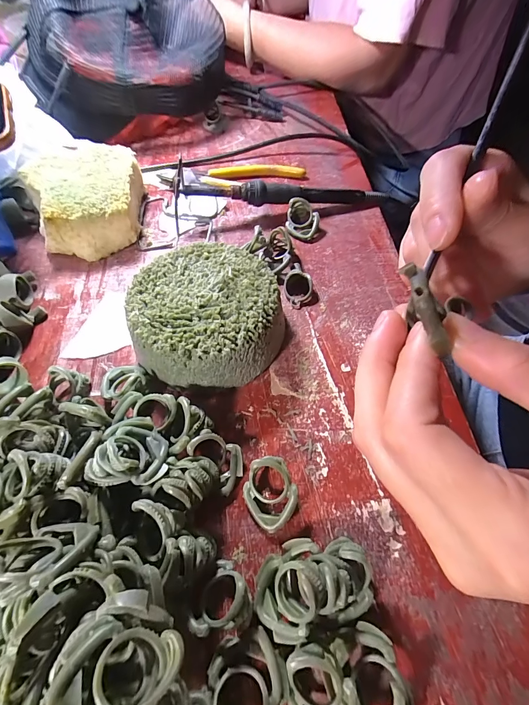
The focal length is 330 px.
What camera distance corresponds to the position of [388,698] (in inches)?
5.69

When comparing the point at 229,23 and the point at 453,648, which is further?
the point at 229,23

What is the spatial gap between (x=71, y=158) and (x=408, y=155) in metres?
0.59

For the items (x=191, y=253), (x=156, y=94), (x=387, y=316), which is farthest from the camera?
(x=156, y=94)

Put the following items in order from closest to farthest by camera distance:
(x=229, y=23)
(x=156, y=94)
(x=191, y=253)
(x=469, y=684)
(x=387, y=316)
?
(x=387, y=316)
(x=469, y=684)
(x=191, y=253)
(x=156, y=94)
(x=229, y=23)

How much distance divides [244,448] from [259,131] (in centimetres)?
40.3

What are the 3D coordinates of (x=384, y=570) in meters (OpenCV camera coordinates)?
(0.063, 0.113, 0.170)

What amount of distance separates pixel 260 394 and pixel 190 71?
369mm

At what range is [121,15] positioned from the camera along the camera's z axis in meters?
0.35

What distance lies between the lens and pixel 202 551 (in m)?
0.16

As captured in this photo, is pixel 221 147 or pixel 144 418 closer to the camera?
pixel 144 418

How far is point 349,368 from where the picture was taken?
0.23 m

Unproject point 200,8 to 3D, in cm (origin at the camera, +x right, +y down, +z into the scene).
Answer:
(-7.3, -39.2, 37.3)

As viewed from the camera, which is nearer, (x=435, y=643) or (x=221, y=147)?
(x=435, y=643)

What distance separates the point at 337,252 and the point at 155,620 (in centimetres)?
28.3

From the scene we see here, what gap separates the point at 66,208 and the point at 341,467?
0.29 metres

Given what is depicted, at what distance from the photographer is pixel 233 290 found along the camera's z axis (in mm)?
218

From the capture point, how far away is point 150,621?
128 millimetres

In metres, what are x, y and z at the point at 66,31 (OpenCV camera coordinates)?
(-0.194, -0.313, 0.320)

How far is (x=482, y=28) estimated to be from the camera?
484 mm

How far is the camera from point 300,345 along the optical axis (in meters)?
0.24

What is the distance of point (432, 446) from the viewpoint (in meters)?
0.09

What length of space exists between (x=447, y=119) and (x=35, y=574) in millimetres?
810
